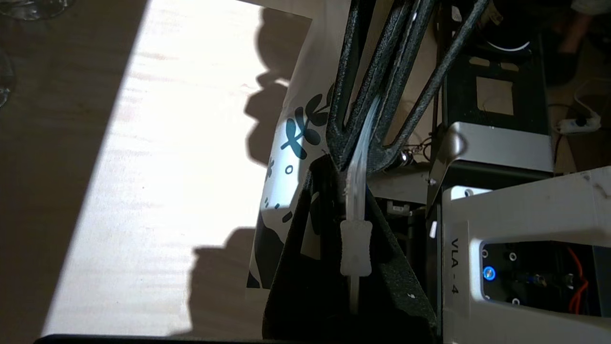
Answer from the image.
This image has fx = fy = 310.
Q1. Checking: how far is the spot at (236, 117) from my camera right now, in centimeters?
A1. 25.0 centimeters

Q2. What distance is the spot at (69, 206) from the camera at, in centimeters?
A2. 20.8 centimeters

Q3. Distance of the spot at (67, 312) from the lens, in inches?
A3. 7.6 inches

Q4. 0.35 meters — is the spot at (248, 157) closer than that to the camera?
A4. yep

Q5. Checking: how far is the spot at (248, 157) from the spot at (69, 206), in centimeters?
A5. 12.6 centimeters

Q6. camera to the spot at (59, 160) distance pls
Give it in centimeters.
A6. 21.4 centimeters

